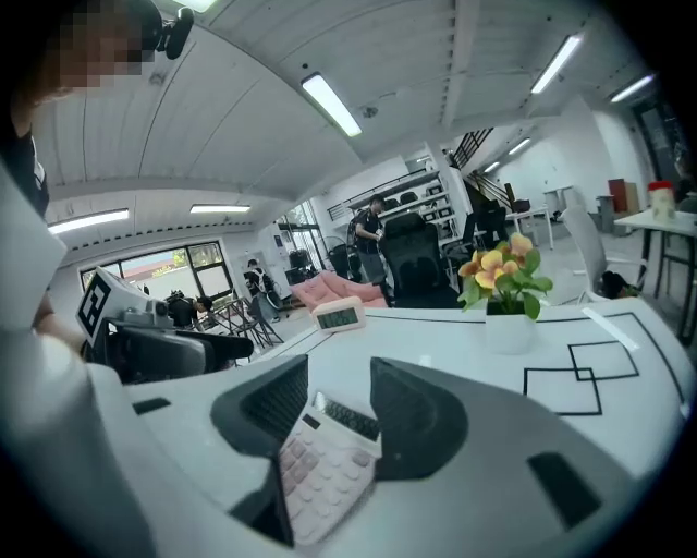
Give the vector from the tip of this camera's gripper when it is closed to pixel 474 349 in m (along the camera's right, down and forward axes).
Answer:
(0.209, 0.053, 0.089)

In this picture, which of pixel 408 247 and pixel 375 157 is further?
pixel 375 157

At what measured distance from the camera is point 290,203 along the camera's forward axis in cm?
392.9

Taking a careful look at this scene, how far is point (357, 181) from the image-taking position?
6662mm

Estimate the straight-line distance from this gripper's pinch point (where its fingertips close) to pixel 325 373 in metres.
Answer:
0.22

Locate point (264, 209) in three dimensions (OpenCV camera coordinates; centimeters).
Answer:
(-208.2, -190.4, 411.8)

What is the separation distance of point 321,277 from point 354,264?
4.049 ft

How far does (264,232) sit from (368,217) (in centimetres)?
399.6

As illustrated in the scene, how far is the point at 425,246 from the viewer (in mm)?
1260

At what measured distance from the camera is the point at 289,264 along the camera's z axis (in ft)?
17.28

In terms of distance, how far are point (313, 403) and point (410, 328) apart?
238 millimetres

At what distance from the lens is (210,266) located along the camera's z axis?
3.78m

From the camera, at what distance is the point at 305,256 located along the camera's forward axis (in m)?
5.24

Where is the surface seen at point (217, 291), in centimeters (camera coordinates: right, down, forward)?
(-331.4, 34.6, 386.1)

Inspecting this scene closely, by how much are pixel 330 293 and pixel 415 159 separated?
841.3 cm

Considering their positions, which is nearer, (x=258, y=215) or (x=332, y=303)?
(x=332, y=303)

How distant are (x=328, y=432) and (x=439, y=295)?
1.23 m

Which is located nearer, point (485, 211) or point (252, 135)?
point (252, 135)

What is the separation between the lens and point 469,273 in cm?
19.2

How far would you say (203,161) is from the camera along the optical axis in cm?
158.9

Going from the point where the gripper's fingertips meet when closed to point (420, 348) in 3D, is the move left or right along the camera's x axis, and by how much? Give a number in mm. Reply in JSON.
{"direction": "right", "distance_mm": 148}

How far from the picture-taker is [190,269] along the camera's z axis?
3.29 m

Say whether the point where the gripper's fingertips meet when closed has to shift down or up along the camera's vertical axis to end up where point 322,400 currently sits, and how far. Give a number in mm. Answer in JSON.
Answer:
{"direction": "down", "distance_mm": 133}

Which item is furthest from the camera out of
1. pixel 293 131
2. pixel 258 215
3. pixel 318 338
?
pixel 258 215

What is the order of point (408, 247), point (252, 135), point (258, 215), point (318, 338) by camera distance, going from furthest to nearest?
point (258, 215)
point (252, 135)
point (408, 247)
point (318, 338)

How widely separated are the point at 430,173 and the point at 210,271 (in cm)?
549.9

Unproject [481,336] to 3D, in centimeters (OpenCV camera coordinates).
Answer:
(23.0, 9.3, 21.0)
